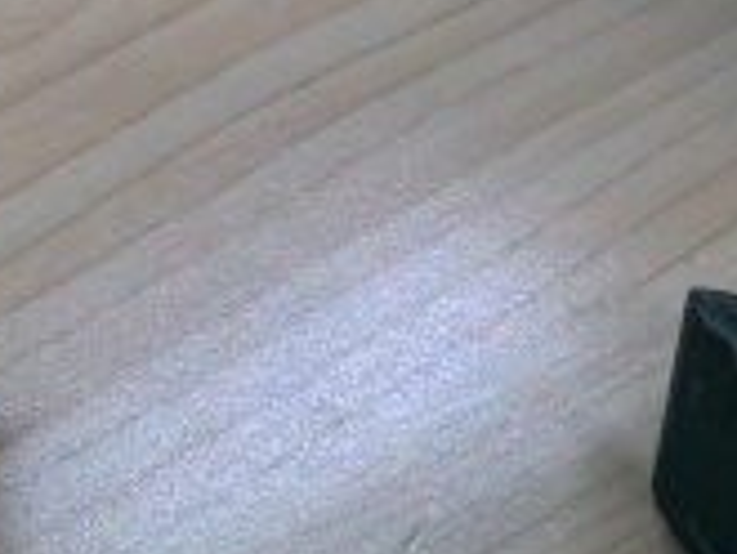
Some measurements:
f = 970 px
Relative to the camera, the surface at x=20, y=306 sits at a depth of 10.7 cm.
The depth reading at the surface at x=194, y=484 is 10.0 cm.
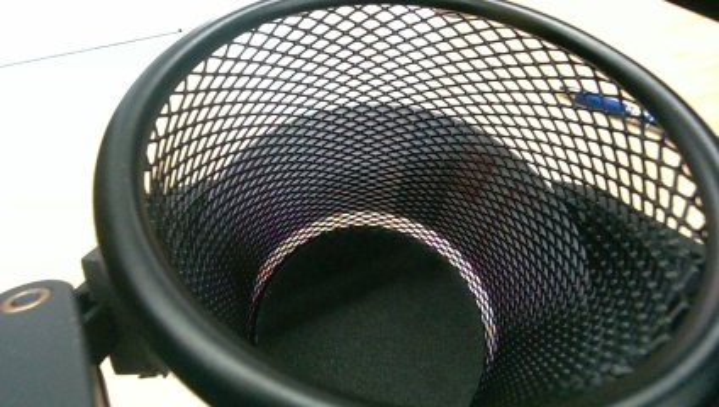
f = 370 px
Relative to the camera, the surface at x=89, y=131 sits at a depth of 29.2 cm.
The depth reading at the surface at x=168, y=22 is 41.1 cm.
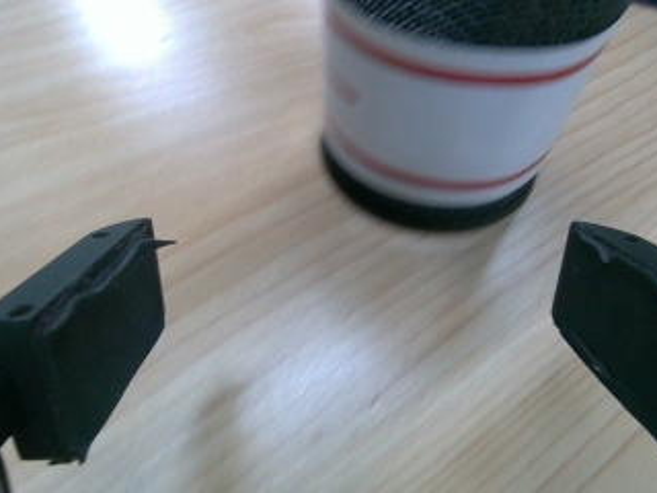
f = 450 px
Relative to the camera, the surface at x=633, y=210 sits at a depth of 15.8 cm.
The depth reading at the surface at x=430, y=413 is 11.9 cm.
